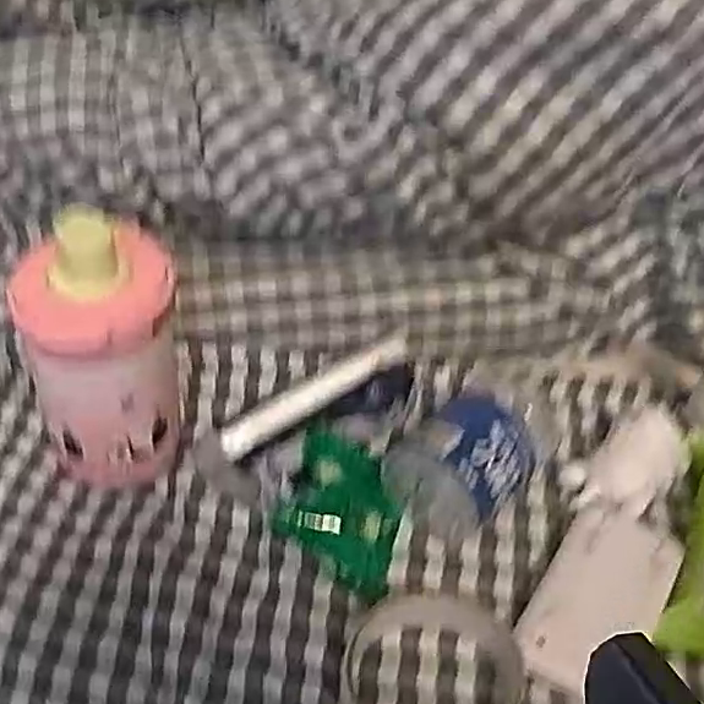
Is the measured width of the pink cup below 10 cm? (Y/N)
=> Y
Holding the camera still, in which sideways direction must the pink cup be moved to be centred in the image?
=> Right
